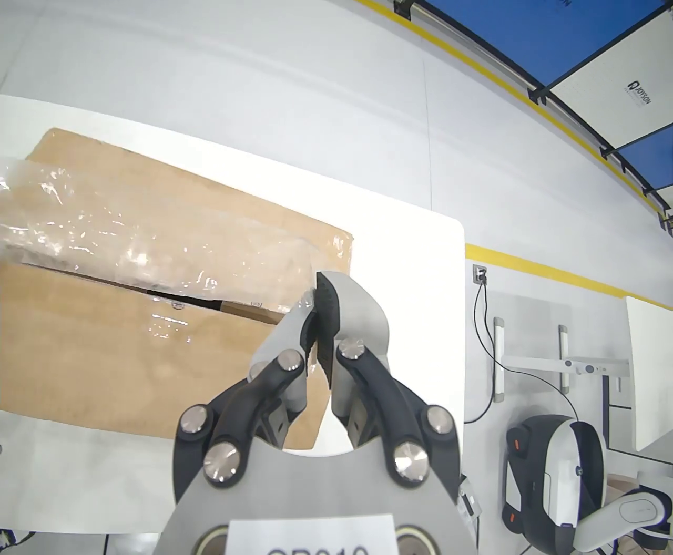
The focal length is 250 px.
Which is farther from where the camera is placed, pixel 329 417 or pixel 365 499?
pixel 329 417

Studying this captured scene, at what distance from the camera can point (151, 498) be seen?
33.0 cm

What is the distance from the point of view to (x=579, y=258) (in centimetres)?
196.7

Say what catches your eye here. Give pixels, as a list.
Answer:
- clear plastic tape strip [132,237]

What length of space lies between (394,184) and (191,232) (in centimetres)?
131.2

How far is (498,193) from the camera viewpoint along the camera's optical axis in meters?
1.674

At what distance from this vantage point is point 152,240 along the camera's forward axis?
214 mm

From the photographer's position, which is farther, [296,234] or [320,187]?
[320,187]

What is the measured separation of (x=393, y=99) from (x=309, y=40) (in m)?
0.570

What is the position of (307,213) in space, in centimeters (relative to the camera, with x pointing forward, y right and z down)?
(45.9, -3.2, -13.2)

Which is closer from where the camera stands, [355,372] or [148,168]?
[355,372]

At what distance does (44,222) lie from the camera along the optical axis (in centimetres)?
18.7

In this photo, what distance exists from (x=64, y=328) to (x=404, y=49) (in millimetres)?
2260

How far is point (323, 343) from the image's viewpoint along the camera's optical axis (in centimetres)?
10.4

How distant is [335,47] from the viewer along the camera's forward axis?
134.1cm

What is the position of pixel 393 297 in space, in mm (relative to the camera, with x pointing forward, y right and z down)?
(501, 134, 23)

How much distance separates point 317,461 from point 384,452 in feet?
0.053

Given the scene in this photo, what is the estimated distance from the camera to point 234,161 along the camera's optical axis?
0.425 metres
